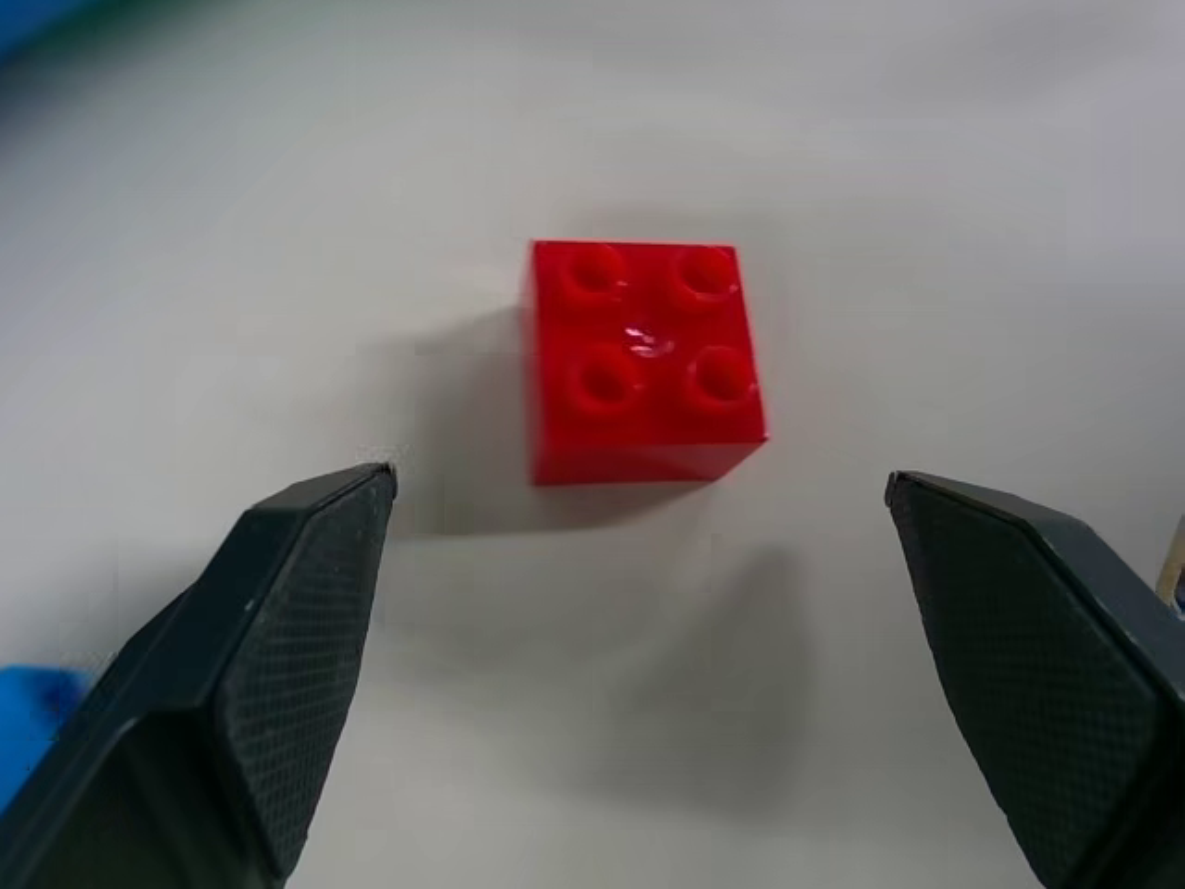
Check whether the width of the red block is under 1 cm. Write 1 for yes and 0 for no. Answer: 0
